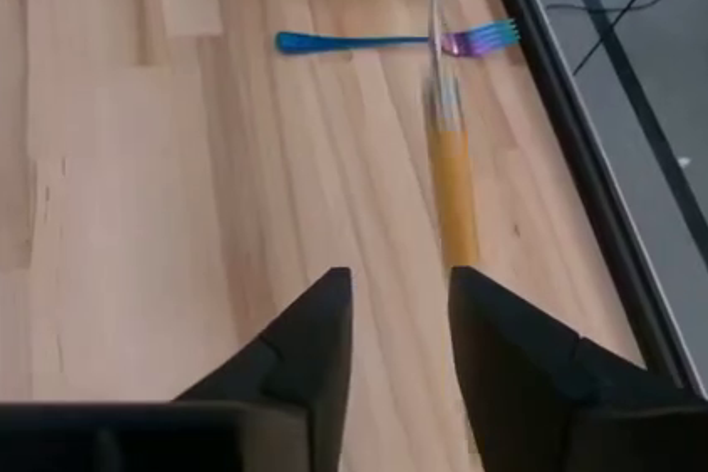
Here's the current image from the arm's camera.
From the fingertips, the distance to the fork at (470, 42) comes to 393 millimetres.
